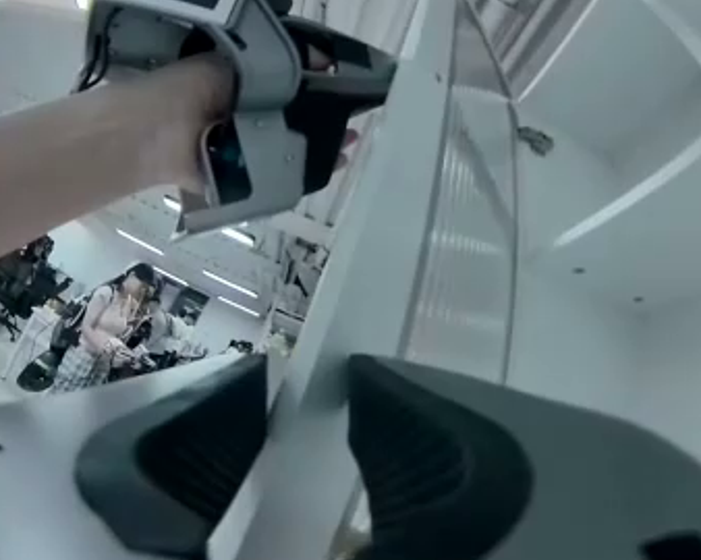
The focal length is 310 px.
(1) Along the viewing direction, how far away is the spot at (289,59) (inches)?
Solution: Roughly 4.3 inches from the viewpoint.
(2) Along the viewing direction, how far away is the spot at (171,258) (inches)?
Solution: Roughly 179.0 inches from the viewpoint.
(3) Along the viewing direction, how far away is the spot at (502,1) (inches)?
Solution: Roughly 27.3 inches from the viewpoint.
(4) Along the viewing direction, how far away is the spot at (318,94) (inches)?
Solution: Roughly 6.0 inches from the viewpoint.
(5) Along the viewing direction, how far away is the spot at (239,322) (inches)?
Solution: Roughly 187.5 inches from the viewpoint.
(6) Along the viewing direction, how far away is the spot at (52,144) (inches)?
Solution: Roughly 3.2 inches from the viewpoint.
